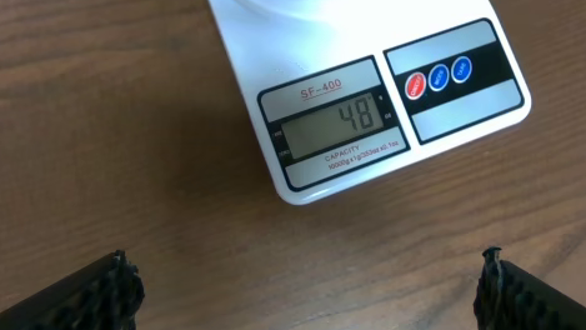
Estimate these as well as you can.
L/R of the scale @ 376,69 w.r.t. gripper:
right
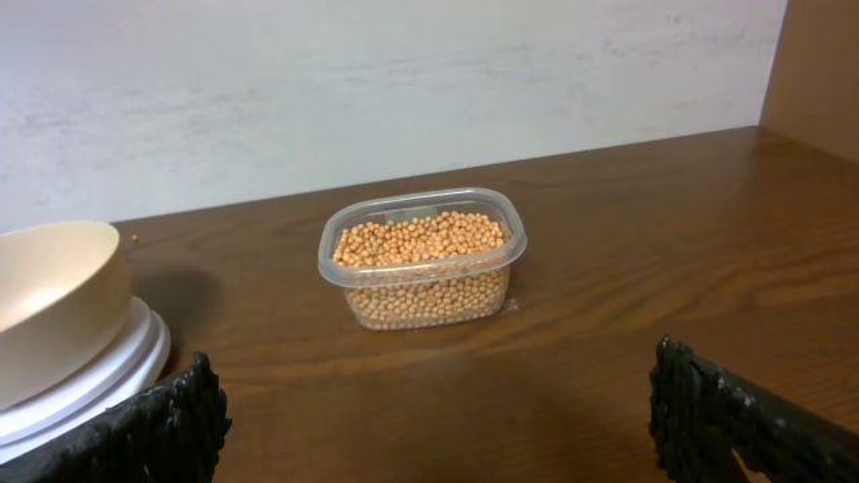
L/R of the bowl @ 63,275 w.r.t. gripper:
left
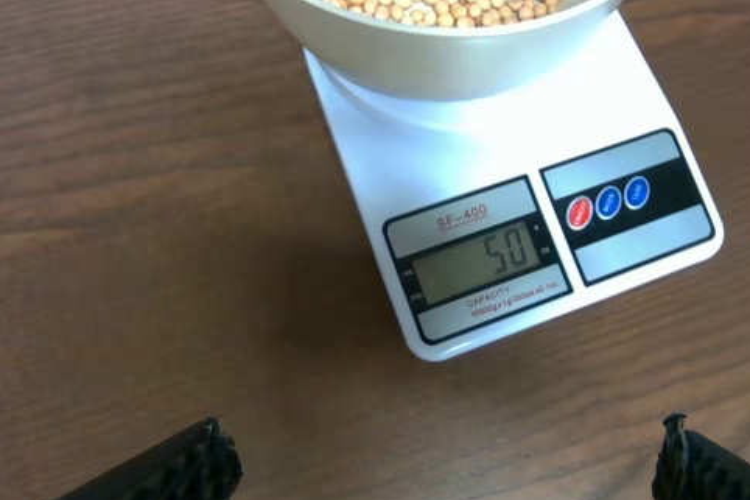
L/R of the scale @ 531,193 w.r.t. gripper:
right
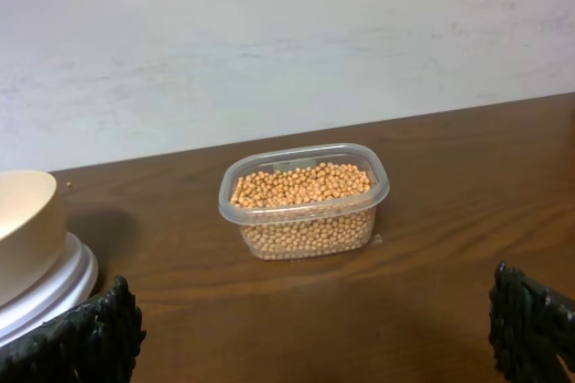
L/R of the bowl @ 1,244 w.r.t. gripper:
left
